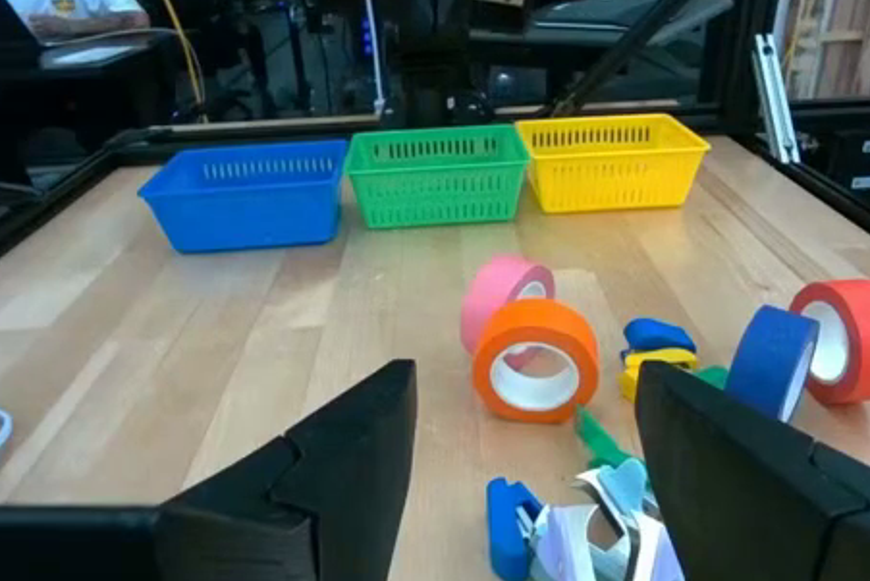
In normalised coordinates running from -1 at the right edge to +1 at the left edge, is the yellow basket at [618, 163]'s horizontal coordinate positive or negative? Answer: negative
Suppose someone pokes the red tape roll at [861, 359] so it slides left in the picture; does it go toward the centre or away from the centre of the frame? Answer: toward the centre
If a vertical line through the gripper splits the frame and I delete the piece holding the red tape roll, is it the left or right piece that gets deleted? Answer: right
